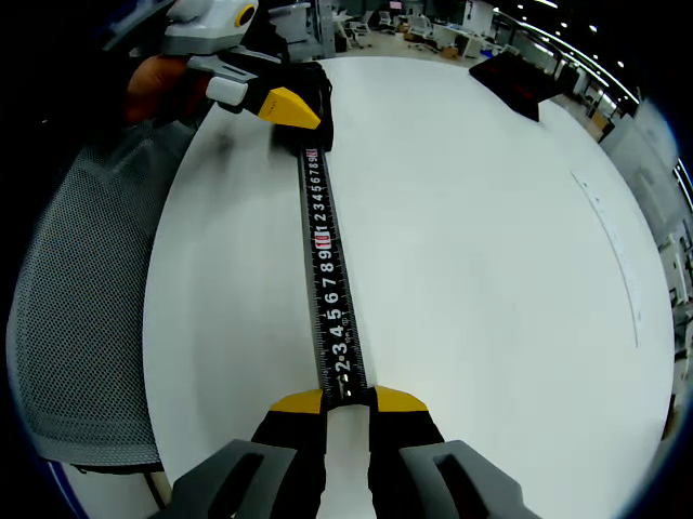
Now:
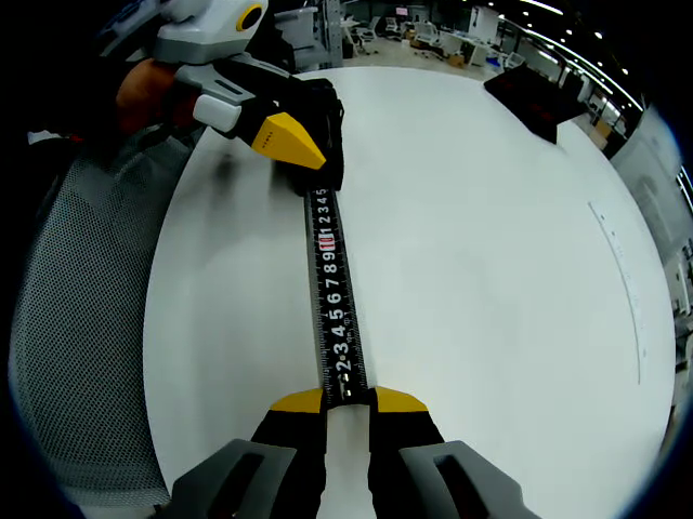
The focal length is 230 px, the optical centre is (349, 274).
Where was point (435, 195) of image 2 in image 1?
[417, 160]
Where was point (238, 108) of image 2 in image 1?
[245, 85]
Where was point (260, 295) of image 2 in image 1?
[254, 246]
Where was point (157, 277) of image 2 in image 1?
[159, 243]
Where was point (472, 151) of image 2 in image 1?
[454, 127]
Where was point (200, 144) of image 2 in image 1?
[203, 126]
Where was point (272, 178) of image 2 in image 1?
[268, 152]
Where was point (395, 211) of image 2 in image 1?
[379, 173]
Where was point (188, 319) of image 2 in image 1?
[187, 275]
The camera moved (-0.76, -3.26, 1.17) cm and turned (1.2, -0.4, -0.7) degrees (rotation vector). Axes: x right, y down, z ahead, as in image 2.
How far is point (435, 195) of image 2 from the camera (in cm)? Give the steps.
Same point in image 1: (417, 160)
Lens distortion: too large to triangulate
Depth by eye: about 17.4 cm
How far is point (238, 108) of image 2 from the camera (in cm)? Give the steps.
Same point in image 1: (245, 85)
Lens distortion: too large to triangulate
Depth by eye: about 10.7 cm
